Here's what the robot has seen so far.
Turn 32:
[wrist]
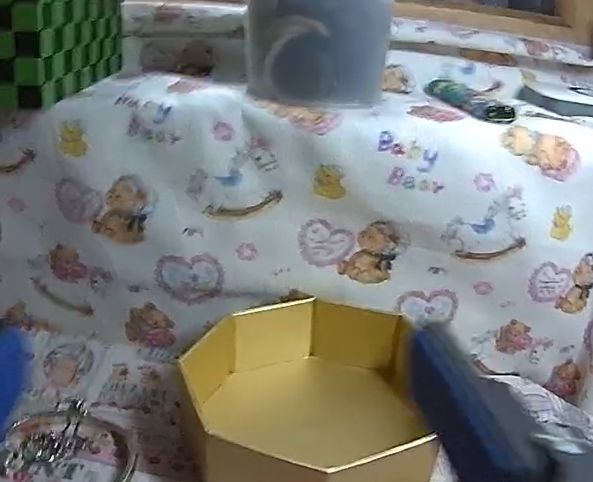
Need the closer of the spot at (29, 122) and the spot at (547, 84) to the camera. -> spot at (29, 122)
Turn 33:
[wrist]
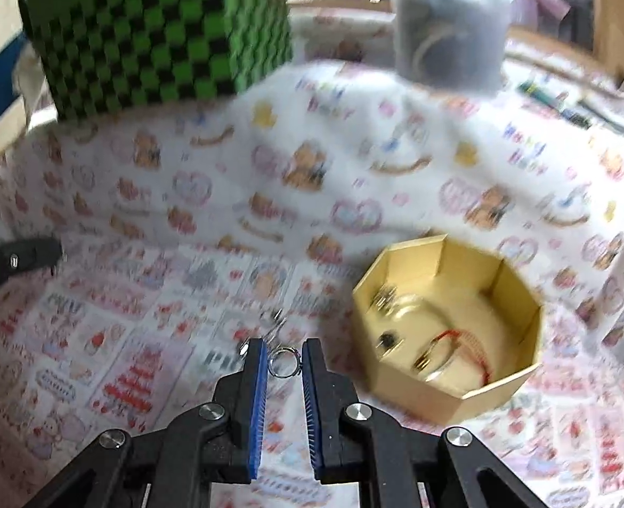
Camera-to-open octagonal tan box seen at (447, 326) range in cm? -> 21.4
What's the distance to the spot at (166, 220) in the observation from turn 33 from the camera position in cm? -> 28.0
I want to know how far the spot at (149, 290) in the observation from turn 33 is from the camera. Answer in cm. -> 24.4
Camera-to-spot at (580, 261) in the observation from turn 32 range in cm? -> 28.4
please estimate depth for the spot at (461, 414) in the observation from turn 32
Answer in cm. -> 8.6
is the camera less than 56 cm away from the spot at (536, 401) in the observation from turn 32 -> yes
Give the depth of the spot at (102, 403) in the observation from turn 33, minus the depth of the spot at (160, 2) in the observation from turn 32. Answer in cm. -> -18.1
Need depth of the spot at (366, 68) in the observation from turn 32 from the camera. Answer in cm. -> 26.9
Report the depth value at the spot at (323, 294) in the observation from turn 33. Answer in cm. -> 24.4
